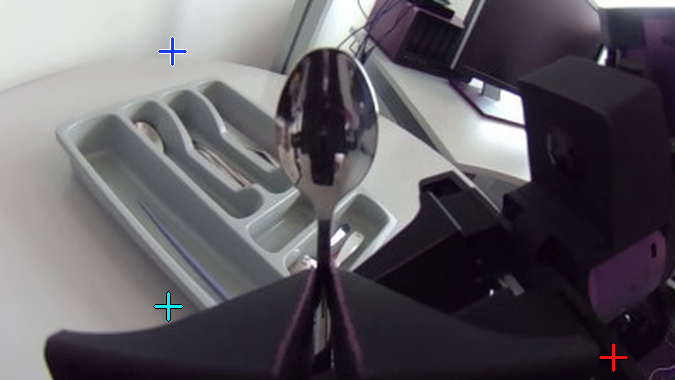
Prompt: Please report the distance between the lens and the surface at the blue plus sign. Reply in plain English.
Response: Looking through the camera, the surface at the blue plus sign is about 77.8 centimeters away.

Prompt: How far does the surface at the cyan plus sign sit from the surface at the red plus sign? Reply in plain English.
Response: The surface at the red plus sign and the surface at the cyan plus sign sit about 35.3 centimeters from each other.

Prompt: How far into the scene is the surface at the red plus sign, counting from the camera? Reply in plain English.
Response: The surface at the red plus sign appears at a camera distance of 7.9 centimeters.

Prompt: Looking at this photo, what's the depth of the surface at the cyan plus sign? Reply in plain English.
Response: In camera coordinates, the surface at the cyan plus sign has a depth of 33.2 centimeters.

